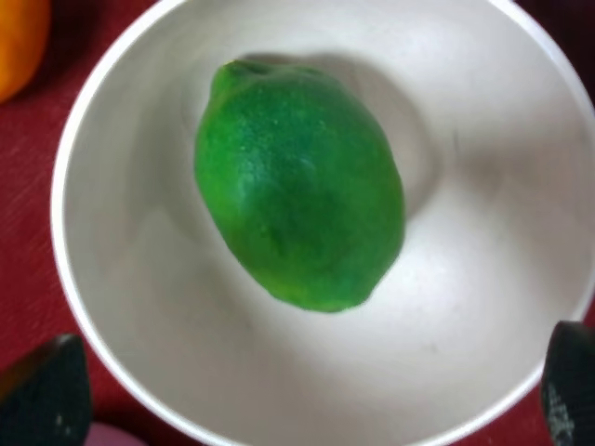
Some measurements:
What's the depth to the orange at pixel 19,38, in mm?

177

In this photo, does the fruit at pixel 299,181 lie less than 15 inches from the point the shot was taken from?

yes

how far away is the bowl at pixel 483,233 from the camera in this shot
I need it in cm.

21.2

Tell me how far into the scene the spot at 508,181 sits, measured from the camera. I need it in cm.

19.9

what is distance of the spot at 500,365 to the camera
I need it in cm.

18.6

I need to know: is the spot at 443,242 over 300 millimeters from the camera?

no

